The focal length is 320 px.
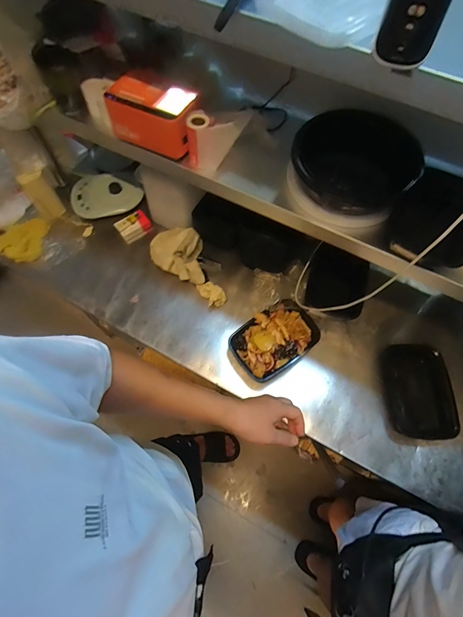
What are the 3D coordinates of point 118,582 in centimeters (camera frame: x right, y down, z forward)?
(-9.0, 21.7, 25.5)

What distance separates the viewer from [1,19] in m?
0.682

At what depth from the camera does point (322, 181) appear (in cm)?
64.4

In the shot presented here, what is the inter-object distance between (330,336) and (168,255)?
0.489 m

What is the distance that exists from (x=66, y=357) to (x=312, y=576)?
139.7cm

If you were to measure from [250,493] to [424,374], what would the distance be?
98.0cm

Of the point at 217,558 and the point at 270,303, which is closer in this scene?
the point at 270,303

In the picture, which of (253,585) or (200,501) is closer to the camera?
(253,585)

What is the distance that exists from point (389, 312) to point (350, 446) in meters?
0.359

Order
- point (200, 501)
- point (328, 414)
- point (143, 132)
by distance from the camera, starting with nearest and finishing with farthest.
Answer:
1. point (143, 132)
2. point (328, 414)
3. point (200, 501)

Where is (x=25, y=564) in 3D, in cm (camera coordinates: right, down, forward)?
(-11.6, 14.4, 18.0)

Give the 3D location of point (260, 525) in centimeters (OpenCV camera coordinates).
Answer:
(12.0, 91.5, 136.0)

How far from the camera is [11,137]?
31.28 inches

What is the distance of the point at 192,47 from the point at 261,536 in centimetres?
169.9

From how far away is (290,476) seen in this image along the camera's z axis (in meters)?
1.390

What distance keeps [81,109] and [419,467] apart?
115.9 cm

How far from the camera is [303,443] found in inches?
48.00

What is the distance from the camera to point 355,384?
778mm

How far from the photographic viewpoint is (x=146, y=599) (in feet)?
0.953

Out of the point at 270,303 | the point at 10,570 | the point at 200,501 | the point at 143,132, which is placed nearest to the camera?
the point at 10,570

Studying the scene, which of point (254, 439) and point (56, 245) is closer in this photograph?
point (254, 439)

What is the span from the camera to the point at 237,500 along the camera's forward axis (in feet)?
4.621

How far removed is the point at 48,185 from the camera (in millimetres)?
1000
